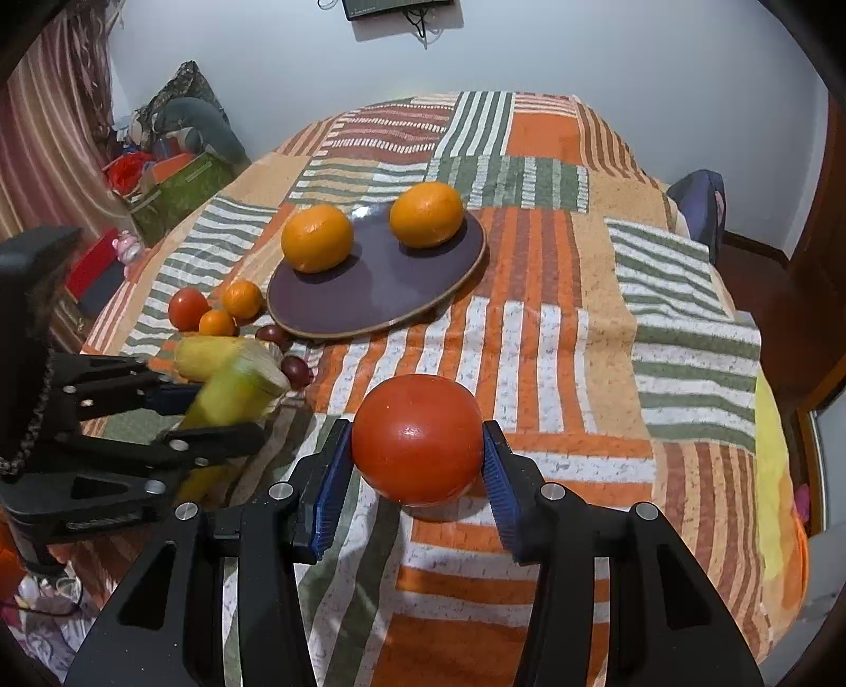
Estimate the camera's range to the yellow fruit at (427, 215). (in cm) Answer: 24.2 centimeters, roughly.
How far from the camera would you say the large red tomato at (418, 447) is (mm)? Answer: About 93 millimeters from the camera.
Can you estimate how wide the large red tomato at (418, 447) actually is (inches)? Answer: My estimate is 1.7 inches.
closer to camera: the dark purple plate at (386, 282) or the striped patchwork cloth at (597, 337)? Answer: Should be the striped patchwork cloth.
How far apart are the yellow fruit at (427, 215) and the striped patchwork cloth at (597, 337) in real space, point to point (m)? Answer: 0.155 meters or so.
